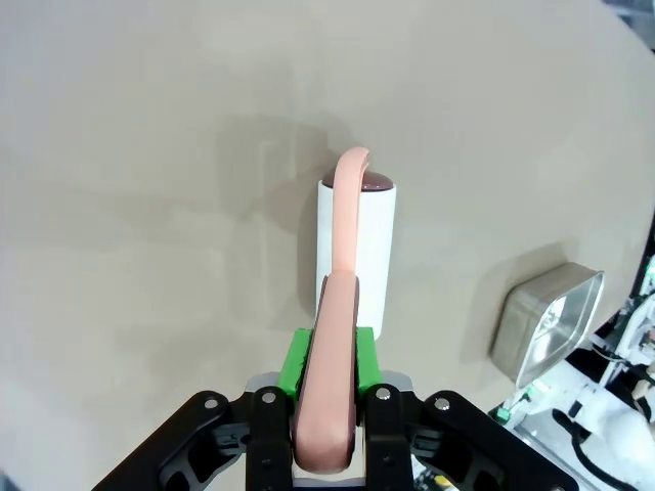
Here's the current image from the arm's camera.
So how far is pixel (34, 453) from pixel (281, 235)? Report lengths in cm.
About 26.3 cm
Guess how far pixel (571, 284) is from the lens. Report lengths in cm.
About 35.9 cm
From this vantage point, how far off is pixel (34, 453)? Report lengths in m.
About 0.191 m
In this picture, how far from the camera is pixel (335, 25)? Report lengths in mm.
About 188 mm
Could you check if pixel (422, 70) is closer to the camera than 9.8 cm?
Nope
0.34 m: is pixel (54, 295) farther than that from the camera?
Nope
